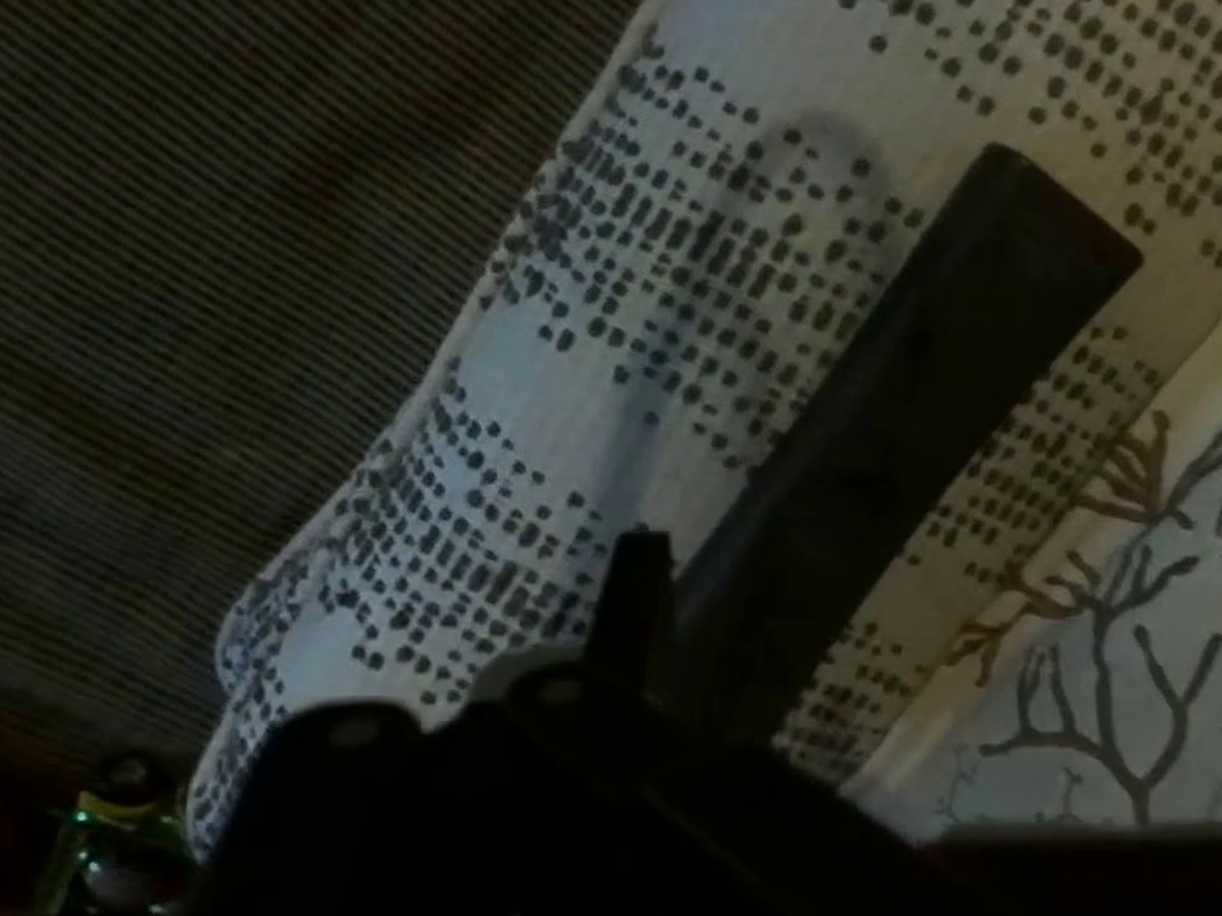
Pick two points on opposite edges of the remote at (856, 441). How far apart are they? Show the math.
Physical size ~ 4.8 cm
Endpoints: (807, 404), (935, 503)
Size in the image = sqrt((935 - 807)**2 + (503 - 404)**2) = 162 px
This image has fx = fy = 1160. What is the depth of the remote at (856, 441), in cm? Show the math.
Depth = focal length * physical size / size in the image = 1160 * 4.8 / 162 = 34.4 cm
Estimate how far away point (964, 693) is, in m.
0.38
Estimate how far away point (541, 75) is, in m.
0.47
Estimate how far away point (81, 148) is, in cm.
43.9
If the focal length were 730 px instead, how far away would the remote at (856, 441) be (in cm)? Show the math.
Depth = focal length * physical size / size in the image = 730 * 4.8 / 162 = 21.6 cm
